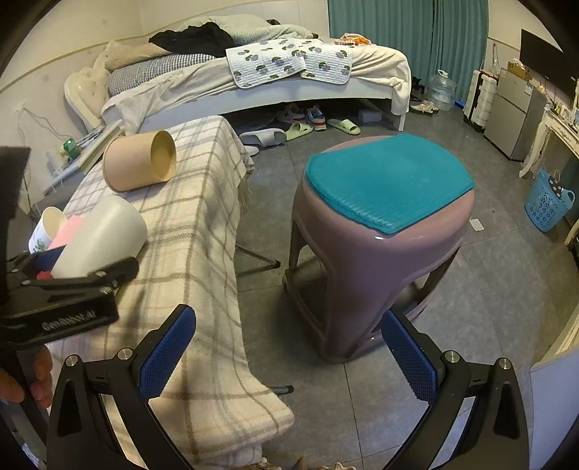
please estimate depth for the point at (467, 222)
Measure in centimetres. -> 28.4cm from the camera.
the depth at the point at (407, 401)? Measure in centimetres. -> 46.3cm or so.
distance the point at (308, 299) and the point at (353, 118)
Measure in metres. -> About 1.382m apart.
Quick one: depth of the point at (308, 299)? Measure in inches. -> Looks like 25.4in.
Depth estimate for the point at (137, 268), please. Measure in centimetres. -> Somewhere near 15.3cm.
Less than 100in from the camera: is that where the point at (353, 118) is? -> Yep.
